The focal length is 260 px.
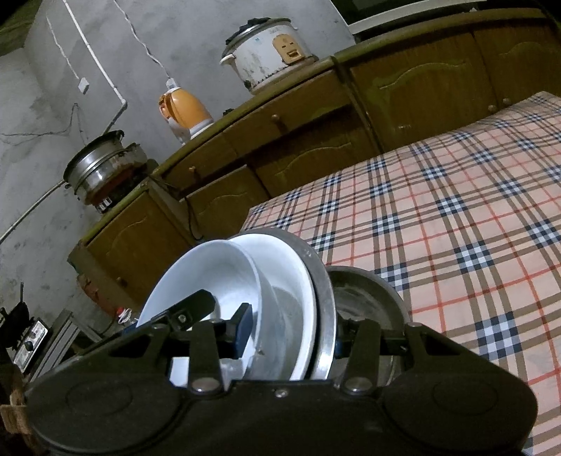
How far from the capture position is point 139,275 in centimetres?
100.9

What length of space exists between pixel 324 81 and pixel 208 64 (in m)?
0.794

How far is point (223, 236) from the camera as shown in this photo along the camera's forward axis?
3.429 feet

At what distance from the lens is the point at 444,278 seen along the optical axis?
0.780 ft

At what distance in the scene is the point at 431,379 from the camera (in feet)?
0.176

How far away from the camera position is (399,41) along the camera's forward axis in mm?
447

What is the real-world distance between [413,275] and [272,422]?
0.860ft

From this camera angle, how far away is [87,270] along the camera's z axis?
1.102 metres

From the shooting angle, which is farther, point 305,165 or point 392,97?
point 305,165

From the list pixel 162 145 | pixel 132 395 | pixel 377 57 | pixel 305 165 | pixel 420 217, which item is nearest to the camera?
pixel 132 395

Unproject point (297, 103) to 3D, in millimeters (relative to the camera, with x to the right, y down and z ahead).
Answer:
(31, -389, 620)

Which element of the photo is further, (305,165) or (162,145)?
(162,145)

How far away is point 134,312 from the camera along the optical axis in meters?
1.079

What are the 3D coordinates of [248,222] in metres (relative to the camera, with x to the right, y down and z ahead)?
(-0.087, -0.067, 0.611)

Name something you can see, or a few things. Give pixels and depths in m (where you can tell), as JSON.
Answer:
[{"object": "metal basin", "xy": [368, 302]}, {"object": "white dish", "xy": [294, 294]}, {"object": "white bowl", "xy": [217, 273], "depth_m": 0.189}]

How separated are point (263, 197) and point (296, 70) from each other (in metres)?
0.447

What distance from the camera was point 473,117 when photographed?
503 millimetres

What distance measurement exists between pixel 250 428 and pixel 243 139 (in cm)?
79.0
